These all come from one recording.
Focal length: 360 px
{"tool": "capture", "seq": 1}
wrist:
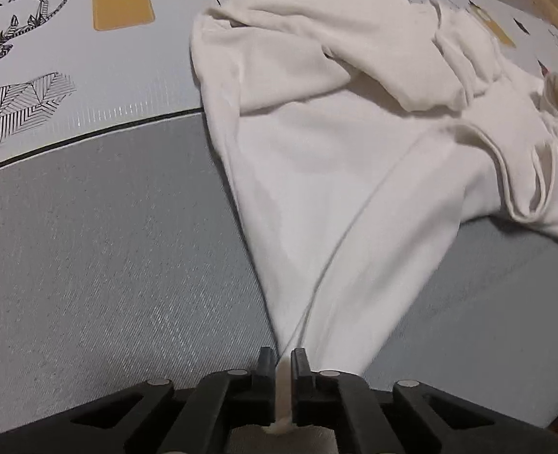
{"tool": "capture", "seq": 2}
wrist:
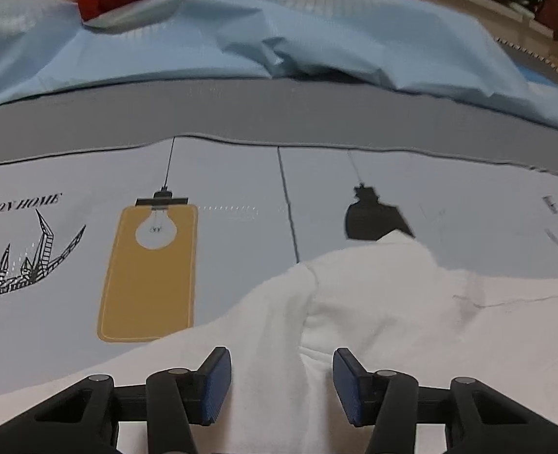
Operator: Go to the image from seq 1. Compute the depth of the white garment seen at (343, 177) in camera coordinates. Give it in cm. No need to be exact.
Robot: 25 centimeters.
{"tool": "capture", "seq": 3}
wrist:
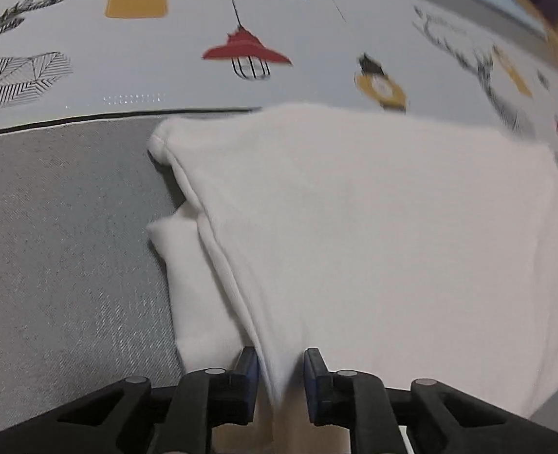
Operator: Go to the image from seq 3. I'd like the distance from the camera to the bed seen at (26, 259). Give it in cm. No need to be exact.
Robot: 16 centimeters.
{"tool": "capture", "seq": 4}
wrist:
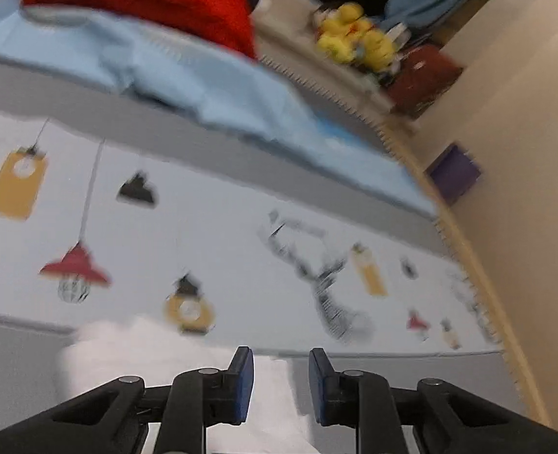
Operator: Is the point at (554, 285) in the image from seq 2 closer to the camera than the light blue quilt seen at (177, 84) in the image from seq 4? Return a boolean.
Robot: True
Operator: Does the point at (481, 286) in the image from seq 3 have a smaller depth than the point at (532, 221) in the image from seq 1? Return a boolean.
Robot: True
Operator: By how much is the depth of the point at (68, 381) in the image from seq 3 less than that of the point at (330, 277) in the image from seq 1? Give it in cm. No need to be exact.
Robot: 5 centimeters.
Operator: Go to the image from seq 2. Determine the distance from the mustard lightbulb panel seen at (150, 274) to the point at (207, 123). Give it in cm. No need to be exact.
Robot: 19 centimeters.
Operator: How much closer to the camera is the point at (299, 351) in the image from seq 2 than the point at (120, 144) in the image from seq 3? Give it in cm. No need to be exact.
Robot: 4 centimeters.
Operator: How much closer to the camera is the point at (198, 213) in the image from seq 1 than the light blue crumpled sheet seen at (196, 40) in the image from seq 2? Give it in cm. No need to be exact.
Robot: 23 centimeters.
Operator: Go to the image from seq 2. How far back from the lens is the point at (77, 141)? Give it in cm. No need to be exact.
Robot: 32 centimeters.
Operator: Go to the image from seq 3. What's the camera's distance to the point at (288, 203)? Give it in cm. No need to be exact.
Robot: 22 centimeters.
